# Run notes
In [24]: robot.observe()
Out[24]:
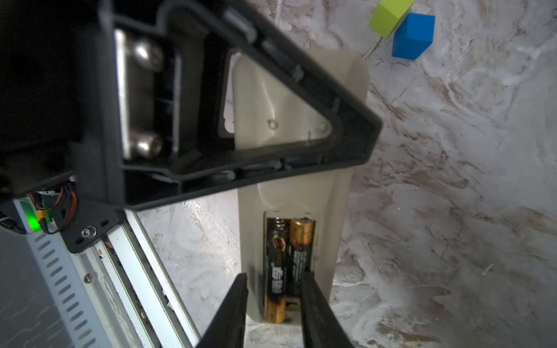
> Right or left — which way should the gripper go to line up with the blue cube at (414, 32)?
right
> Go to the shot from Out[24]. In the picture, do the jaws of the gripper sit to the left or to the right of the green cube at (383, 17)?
left
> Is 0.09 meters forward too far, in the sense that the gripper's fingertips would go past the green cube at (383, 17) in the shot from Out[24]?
no
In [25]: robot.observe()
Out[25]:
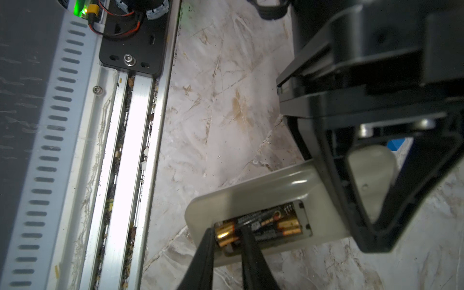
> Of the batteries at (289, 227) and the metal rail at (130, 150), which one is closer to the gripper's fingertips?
the batteries
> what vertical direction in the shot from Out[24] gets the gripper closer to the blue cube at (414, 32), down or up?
up
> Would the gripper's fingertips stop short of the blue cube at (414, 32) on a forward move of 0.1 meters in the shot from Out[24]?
yes
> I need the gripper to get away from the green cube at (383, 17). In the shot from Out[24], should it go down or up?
down
